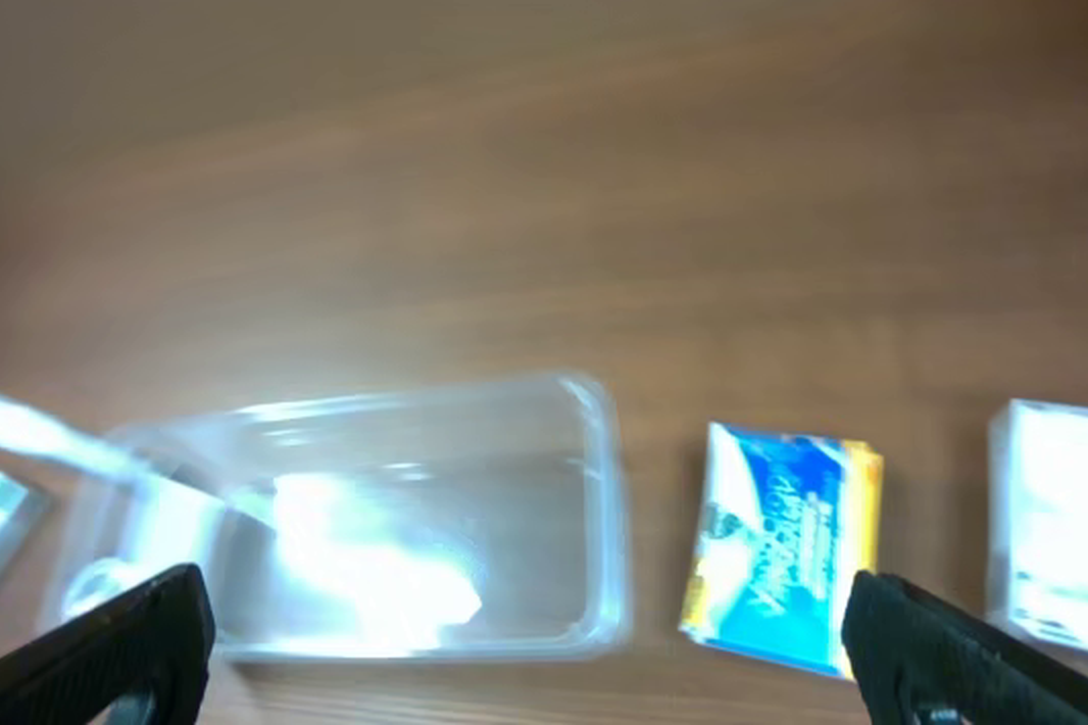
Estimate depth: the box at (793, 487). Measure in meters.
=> 0.347 m
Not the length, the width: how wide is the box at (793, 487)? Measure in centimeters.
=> 8.5 cm
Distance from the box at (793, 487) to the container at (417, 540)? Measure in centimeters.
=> 23.2 cm
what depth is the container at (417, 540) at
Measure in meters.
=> 0.427 m
